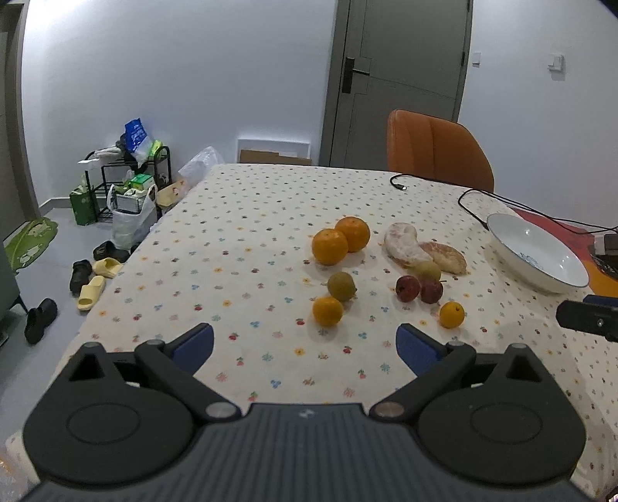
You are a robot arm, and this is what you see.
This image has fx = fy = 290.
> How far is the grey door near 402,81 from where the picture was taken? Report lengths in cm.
around 145.6 centimetres
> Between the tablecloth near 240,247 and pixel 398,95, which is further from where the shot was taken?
pixel 398,95
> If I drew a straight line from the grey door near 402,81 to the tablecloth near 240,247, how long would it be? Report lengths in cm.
around 170.0 centimetres
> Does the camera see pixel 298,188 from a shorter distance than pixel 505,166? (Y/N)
Y
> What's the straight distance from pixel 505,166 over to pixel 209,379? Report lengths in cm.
around 156.2 centimetres
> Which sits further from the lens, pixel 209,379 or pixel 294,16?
pixel 294,16
